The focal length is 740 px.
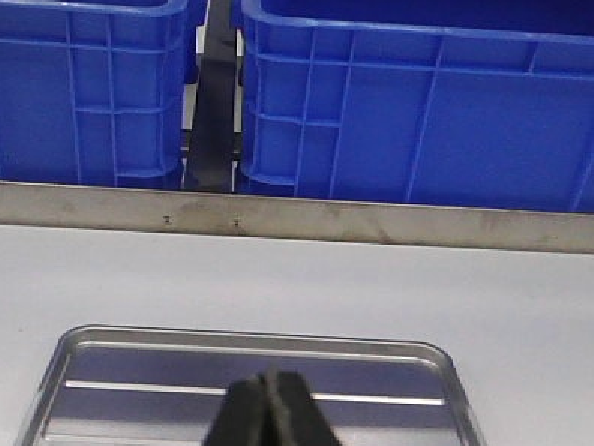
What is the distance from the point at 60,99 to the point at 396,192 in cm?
27.4

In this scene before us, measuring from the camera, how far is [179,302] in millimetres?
504

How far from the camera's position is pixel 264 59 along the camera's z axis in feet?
1.77

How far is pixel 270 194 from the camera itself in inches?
23.78

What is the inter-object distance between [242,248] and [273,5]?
1.123ft

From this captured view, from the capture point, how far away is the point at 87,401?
0.40m

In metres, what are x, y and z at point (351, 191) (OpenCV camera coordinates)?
(0.045, -0.026, 0.607)

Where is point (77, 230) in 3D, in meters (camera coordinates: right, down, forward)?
(-0.177, 0.006, 0.587)

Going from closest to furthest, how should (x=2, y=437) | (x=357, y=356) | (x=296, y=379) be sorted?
1. (x=296, y=379)
2. (x=2, y=437)
3. (x=357, y=356)

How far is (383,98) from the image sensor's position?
1.835 feet

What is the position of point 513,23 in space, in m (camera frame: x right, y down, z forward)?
(0.239, -0.221, 0.841)

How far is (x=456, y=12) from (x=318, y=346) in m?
0.51

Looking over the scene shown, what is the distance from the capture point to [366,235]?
24.22 inches

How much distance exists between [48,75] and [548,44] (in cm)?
35.8

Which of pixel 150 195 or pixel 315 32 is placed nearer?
pixel 315 32

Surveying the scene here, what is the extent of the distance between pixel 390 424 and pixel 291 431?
328mm

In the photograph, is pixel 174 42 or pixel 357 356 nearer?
pixel 357 356

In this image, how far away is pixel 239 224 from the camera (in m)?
0.60

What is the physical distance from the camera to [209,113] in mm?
713

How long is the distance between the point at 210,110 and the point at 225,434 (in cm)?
64.6

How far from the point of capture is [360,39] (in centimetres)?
53.1

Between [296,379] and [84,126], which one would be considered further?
[84,126]

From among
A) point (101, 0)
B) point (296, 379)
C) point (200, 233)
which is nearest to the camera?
point (296, 379)
